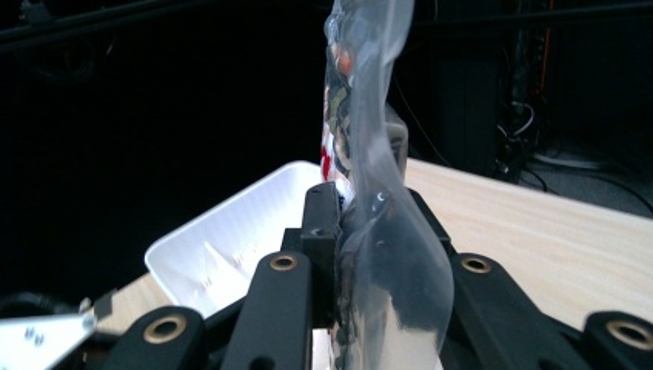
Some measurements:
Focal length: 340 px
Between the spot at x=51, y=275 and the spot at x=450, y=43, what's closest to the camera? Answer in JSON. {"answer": "spot at x=51, y=275"}
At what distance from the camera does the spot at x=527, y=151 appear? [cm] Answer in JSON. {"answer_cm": 156.8}
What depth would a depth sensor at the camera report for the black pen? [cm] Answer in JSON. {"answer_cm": null}
